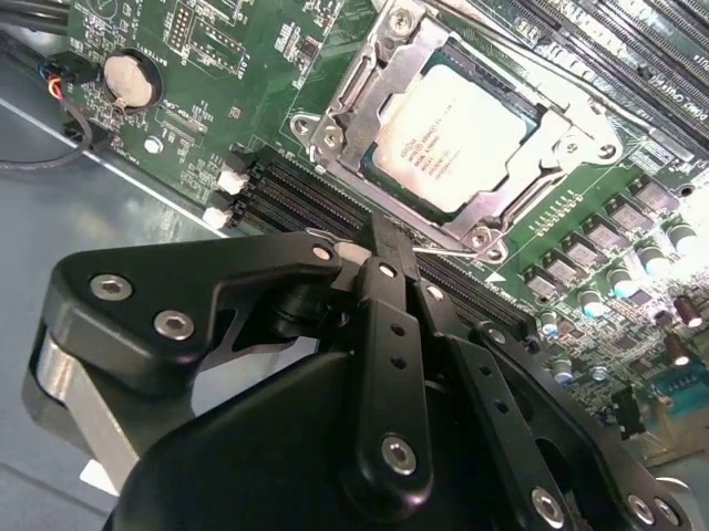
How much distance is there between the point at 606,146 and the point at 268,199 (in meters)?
0.131

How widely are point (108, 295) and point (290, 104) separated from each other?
0.386 ft

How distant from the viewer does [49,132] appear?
191 millimetres

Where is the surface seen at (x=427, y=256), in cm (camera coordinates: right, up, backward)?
(3.3, 0.3, -19.3)

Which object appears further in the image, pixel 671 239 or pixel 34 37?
pixel 34 37

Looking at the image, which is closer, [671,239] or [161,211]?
[671,239]

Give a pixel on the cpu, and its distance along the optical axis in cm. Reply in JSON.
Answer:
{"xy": [454, 133], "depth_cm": 15.2}

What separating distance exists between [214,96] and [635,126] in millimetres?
153

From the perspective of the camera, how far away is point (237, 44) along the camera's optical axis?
6.25 inches

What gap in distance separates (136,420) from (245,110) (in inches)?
5.35

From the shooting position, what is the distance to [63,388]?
74 mm

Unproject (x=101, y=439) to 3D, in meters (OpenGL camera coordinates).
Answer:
(-0.040, -0.028, -0.069)

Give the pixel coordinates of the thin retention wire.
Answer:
[456,253]

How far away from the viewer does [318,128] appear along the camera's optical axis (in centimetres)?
16.6

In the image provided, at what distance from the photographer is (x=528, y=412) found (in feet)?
0.346

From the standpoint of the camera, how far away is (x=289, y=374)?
8.1 centimetres

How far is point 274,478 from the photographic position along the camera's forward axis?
61 millimetres

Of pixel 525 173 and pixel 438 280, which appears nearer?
pixel 525 173

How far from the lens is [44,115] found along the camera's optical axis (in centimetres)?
19.3
